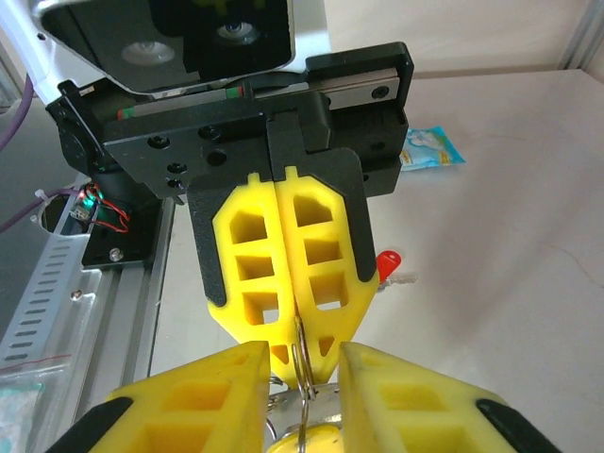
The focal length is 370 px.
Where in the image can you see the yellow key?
(302,442)

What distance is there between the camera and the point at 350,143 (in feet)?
0.46

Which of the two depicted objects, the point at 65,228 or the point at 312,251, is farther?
the point at 65,228

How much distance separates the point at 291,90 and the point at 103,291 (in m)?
0.31

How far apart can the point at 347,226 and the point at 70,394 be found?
292 mm

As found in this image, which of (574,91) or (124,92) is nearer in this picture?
(124,92)

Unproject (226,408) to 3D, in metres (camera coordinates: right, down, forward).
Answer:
(-0.012, 0.030, 0.061)

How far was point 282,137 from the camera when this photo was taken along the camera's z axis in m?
0.11

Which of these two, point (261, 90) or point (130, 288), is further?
point (130, 288)

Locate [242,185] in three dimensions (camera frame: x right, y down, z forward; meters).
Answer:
(-0.017, -0.012, 0.110)

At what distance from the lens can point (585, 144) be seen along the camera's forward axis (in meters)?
0.51

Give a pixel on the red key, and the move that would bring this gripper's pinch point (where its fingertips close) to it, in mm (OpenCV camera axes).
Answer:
(388, 260), offset (87, 1, 276)

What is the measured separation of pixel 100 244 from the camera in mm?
379

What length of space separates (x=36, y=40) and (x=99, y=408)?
1.105 feet

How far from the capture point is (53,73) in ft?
0.98

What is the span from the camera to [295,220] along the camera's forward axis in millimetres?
111

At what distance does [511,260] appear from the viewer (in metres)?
0.37

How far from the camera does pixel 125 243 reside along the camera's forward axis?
379 mm

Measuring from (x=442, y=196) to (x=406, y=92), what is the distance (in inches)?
13.22
